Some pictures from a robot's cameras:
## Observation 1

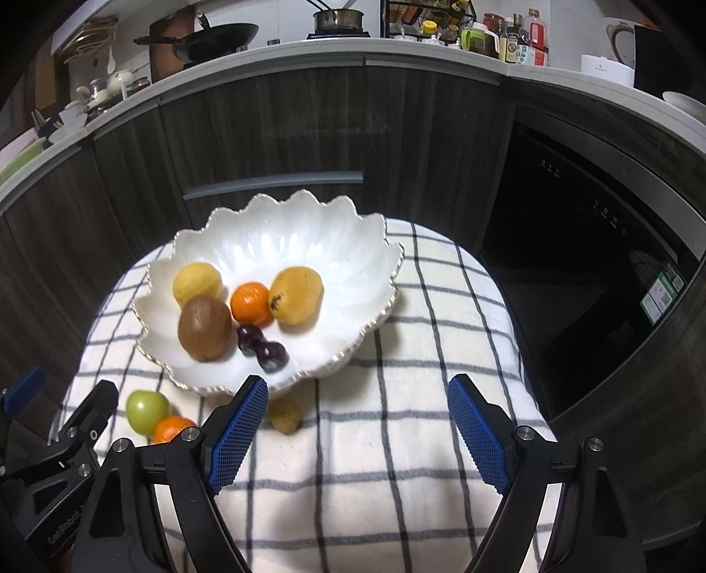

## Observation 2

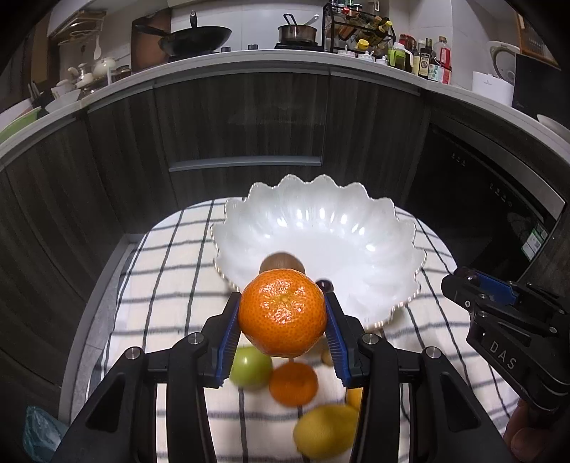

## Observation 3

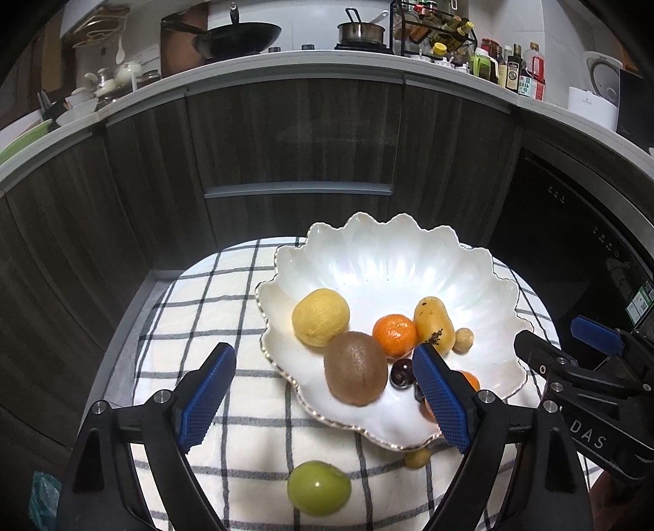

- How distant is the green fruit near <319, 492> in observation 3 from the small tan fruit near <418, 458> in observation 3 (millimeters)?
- About 87 mm.
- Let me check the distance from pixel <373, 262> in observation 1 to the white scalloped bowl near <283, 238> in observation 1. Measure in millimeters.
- About 143 mm.
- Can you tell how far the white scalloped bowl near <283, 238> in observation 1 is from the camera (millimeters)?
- About 355 mm.
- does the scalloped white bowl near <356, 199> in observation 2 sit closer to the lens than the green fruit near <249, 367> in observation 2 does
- No.
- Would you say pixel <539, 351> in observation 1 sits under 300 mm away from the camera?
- No.
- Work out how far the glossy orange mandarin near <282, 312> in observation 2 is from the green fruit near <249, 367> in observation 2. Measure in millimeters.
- About 122 mm.
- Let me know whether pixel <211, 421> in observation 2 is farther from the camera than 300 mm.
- No.
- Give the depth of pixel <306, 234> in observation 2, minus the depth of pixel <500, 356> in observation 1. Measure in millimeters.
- 112 mm.
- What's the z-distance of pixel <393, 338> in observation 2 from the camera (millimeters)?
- About 232 mm.
